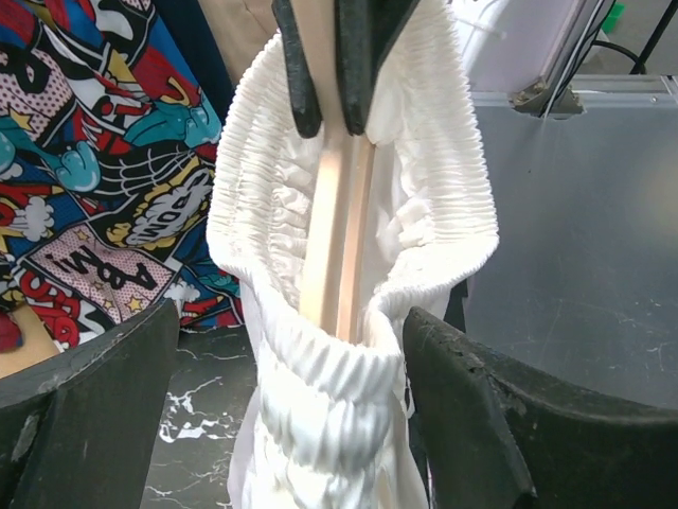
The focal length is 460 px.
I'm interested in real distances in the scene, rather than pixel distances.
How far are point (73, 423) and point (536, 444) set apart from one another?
0.248ft

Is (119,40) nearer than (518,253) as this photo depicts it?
Yes

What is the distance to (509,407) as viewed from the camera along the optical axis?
78 millimetres

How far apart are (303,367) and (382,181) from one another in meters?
0.073

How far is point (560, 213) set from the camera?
2.195 ft

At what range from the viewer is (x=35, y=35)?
1.004 ft

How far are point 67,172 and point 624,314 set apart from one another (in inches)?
25.41

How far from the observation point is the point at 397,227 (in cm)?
15.9

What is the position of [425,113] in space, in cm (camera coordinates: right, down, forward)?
(2.9, -4.7, 15.9)

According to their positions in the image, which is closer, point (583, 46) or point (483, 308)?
point (483, 308)

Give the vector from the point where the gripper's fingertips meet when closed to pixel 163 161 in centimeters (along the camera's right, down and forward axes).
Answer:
(-14.9, -10.7, 27.2)

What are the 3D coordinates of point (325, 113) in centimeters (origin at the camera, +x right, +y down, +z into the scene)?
(-0.4, -4.0, 13.0)

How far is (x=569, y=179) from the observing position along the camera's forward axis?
70.5 centimetres

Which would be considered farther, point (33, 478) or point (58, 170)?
point (58, 170)

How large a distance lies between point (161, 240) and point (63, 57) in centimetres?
25.4

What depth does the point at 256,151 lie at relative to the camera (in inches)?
5.84

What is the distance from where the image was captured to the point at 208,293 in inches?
22.16

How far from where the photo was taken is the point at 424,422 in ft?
0.408

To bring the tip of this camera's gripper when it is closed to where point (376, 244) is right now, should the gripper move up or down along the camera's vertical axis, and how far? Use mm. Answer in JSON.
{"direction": "up", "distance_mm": 23}

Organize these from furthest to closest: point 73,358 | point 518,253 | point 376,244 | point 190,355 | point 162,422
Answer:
point 518,253 → point 190,355 → point 162,422 → point 376,244 → point 73,358

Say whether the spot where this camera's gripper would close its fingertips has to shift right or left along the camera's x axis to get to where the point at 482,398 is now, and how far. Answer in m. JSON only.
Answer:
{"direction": "right", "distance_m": 0.044}

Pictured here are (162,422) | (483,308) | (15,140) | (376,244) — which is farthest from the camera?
(483,308)

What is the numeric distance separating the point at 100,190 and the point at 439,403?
1.341ft

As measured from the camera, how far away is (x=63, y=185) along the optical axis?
1.472ft

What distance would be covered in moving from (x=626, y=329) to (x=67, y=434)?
63.6cm

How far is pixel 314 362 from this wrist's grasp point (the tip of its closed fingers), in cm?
3.8

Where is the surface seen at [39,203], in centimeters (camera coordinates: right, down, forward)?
(-31.8, -5.5, 45.6)
